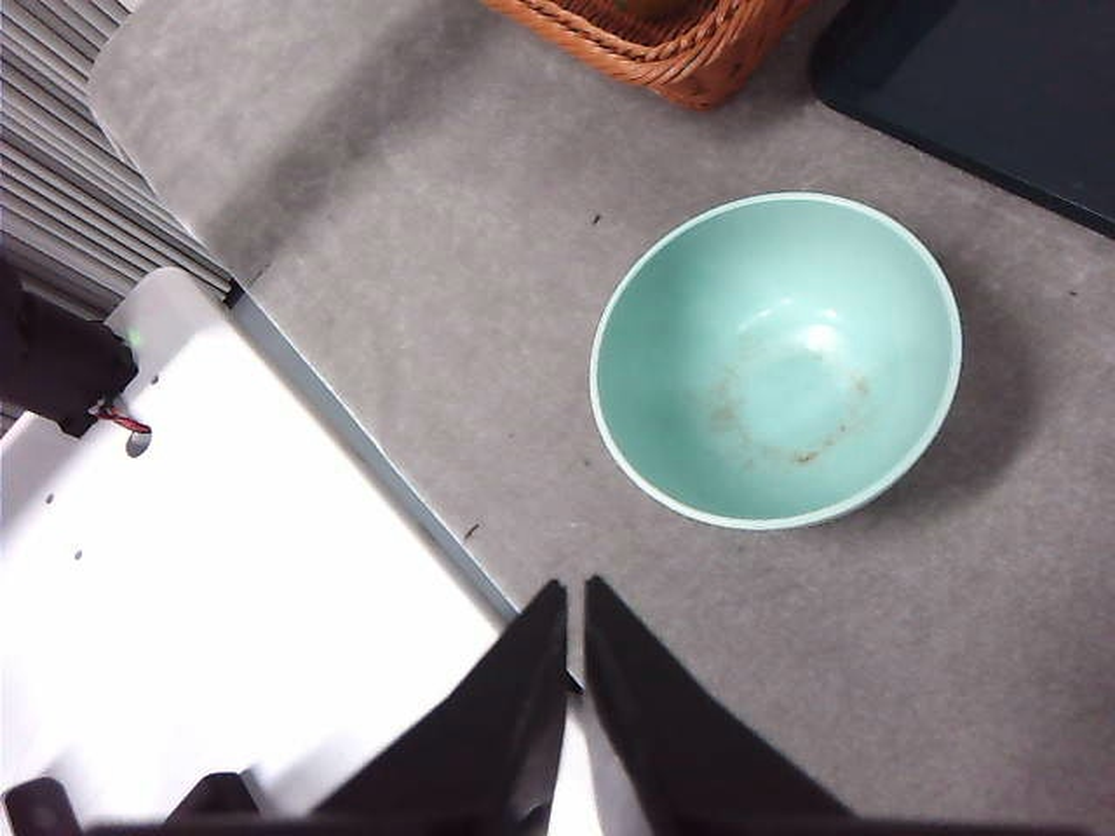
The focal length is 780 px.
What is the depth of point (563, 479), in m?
0.336
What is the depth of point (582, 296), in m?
0.364
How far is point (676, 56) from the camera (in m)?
0.309
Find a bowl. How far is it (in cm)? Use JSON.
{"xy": [776, 370], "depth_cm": 31.2}
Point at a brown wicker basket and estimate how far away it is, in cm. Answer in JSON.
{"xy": [694, 56], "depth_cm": 30.7}
